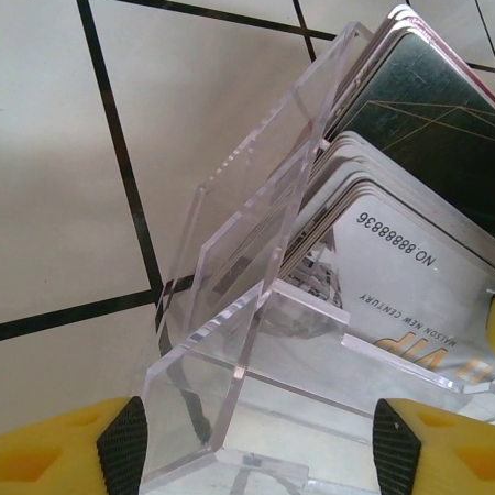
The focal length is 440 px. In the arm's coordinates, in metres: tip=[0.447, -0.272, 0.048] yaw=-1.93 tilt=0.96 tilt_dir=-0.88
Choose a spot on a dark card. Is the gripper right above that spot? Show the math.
Dark card: pixel (453, 135)
Going straight down, the gripper lands at: (183, 415)
Gap right in the image ≈ 0.038 m
Gap up in the image ≈ 0.068 m
Image right, in the arm's axes = (cos(yaw), sin(yaw)) = (cos(-1.93), sin(-1.93)) = (-0.352, -0.936)
Image up, in the arm's axes = (-sin(yaw), cos(yaw)) = (0.936, -0.352)
Move = gap right * image right + gap up * image up = 0.038 * (-0.352, -0.936) + 0.068 * (0.936, -0.352) = (0.050, -0.060) m
New position = tip + move = (0.447, -0.272) + (0.050, -0.060) = (0.497, -0.332) m
Distance to move = sqrt(0.050^2 + (-0.060)^2) = 0.078 m
Lined up (within 0.02 m)? 0.078 >= 0.02, so no
